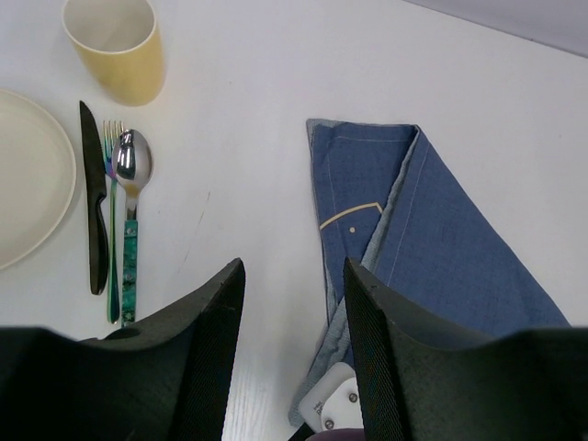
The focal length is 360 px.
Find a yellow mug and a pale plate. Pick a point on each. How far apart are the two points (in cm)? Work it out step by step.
Yellow mug: at (113, 34), depth ≈ 36.9 cm
Pale plate: at (38, 160), depth ≈ 37.1 cm
Gap across the image ≈ 15.4 cm
Depth gap = 37.1 - 36.9 = 0.2 cm
Total distance = √(gap across the image² + depth gap²) = √(15.4² + 0.2²) = 15.4 cm
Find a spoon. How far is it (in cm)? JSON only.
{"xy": [131, 153], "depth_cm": 36.5}
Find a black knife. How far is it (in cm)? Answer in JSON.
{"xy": [90, 138], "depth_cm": 38.8}
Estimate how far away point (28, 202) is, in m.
0.36
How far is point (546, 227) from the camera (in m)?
0.48
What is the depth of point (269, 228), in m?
0.40
